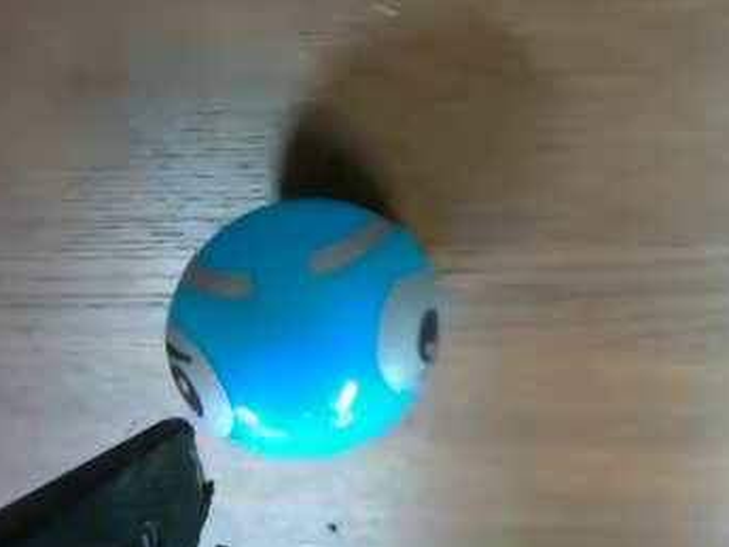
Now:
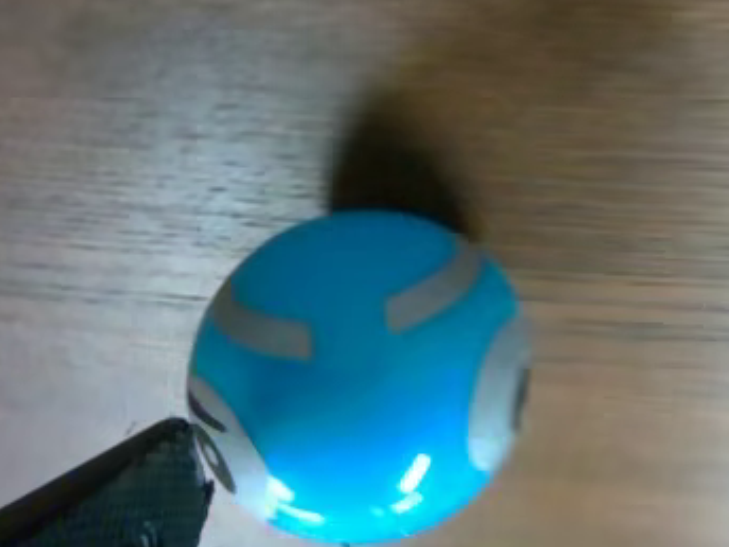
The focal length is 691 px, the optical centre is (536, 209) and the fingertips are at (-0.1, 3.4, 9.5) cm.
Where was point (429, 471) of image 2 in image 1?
[357, 395]
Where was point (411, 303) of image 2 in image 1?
[331, 255]
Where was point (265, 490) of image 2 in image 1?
[226, 409]
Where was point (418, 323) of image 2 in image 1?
[336, 269]
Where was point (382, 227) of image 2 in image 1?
[312, 208]
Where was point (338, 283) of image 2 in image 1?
[275, 246]
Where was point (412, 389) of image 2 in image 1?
[332, 317]
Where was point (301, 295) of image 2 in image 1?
[246, 253]
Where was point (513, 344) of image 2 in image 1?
[420, 290]
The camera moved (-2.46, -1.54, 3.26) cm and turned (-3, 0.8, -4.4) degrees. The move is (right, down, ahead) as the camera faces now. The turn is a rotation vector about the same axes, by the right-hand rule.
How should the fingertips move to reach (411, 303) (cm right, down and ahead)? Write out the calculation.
Match in image 1: (331, 255)
Lens distortion: small
Corrected for the turn = (331, 255) rotated by (3, -0.8, 4.4) degrees = (319, 203)
Shift in y = 203 - 303 = -100 px
Pixels from centre = 203 - 209 = -6 px
Depth = (focal length × move down - pixels from centre × move ahead) / shift = (691 × (-1.54) - (-6) × 3.26) / (-100) = (-1064.14 - (-19.56)) / (-100) = -1044.58 / (-100) = 10.4 cm
Right of the camera = (x - centre x) × depth / focal length = (411 - 536) × 10.4 / 691 = -1.9 cm
Down from the camera = (y - centre y) × depth / focal length = (303 - 209) × 10.4 / 691 = 1.4 cm
Offset = (right, down, depth) - fingertips = (-1.9, 1.4, 10.4) - (-0.1, 3.4, 9.5) = (-1.8, -2.0, 0.9) cm
Would closing now pinch that exact spot? no
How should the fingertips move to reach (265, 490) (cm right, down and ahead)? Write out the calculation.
Match in image 1: (226, 409)
Lens distortion: small
Corrected for the turn = (226, 409) rotated by (3, -0.8, 4.4) degrees = (205, 347)
Shift in y = 347 - 490 = -143 px
Pixels from centre = 347 - 209 = 138 px
Depth = (focal length × move down - pixels from centre × move ahead) / shift = (691 × (-1.54) - 138 × 3.26) / (-143) = (-1064.14 - 449.88) / (-143) = -1514.02 / (-143) = 10.6 cm
Right of the camera = (x - centre x) × depth / focal length = (265 - 536) × 10.6 / 691 = -4.2 cm
Down from the camera = (y - centre y) × depth / focal length = (490 - 209) × 10.6 / 691 = 4.3 cm
Offset = (right, down, depth) - fingertips = (-4.2, 4.3, 10.6) - (-0.1, 3.4, 9.5) = (-4.1, 0.9, 1.1) cm
Would closing now pinch that exact spot? maybe
